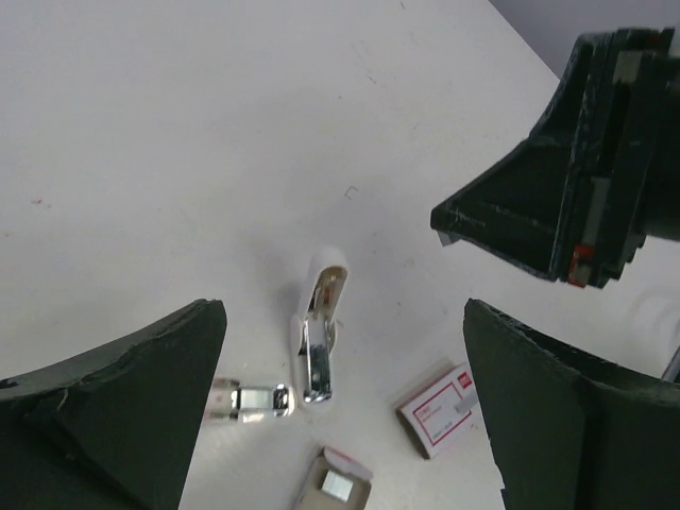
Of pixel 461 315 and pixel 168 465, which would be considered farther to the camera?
pixel 461 315

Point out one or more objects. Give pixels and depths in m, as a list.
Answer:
- stapler (320,342): 0.281 m

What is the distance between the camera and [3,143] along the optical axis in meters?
0.278

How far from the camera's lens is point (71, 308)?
25.3cm

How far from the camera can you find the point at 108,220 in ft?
0.926

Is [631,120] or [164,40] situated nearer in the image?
[631,120]

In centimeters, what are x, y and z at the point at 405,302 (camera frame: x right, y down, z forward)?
(5.2, 3.5, 33.8)

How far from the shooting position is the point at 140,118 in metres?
0.321

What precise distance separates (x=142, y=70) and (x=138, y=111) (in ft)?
0.140

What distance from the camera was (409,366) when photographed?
0.316m

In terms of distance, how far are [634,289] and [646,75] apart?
0.389 m

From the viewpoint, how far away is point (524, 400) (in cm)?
9.8

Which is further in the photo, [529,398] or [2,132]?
[2,132]

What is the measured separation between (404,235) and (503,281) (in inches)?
4.09

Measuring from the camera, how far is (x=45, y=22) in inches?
12.85

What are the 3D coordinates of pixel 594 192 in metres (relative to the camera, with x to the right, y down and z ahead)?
(0.099, -0.026, 0.160)

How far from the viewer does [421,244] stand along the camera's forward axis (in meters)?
0.366

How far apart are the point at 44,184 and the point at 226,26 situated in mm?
225
